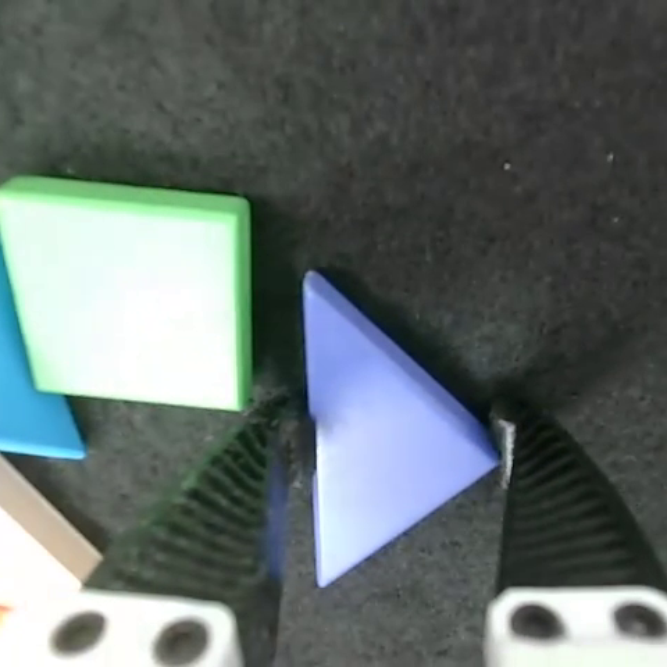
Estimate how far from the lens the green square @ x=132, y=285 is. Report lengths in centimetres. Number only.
9.6
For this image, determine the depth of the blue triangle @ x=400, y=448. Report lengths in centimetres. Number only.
11.3
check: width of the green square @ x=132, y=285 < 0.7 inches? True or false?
false
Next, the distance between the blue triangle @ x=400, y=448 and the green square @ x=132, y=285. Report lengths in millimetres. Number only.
52
